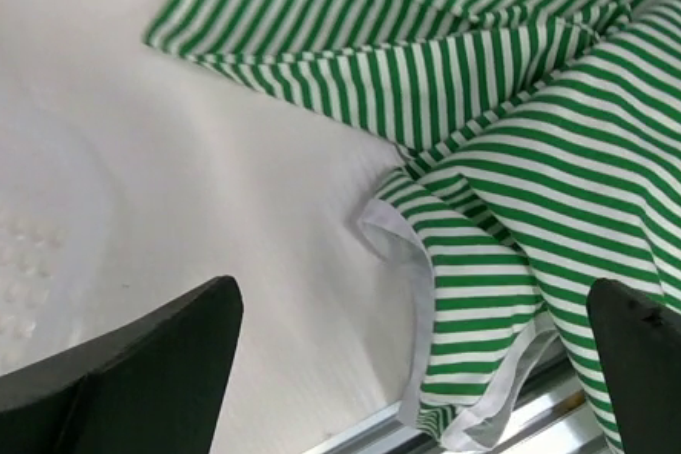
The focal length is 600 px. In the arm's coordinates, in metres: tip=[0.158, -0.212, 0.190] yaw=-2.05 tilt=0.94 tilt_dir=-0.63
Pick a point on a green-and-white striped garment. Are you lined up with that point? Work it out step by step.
Green-and-white striped garment: pixel (572, 95)
Going straight down, the gripper lands at: (353, 272)
Error right in the image ~ 0.097 m
Error up in the image ~ 0.087 m
Image right, in the arm's axes = (cos(yaw), sin(yaw)) = (cos(-2.05), sin(-2.05)) = (-0.461, -0.887)
Image up, in the arm's axes = (-sin(yaw), cos(yaw)) = (0.887, -0.461)
Move = error right * image right + error up * image up = 0.097 * (-0.461, -0.887) + 0.087 * (0.887, -0.461) = (0.032, -0.126) m
Target = tip + move = (0.158, -0.212) + (0.032, -0.126) = (0.190, -0.338) m
Length of the move = sqrt(0.032**2 + (-0.126)**2) = 0.130 m
Lined up (within 0.02 m)? 0.130 >= 0.02, so no
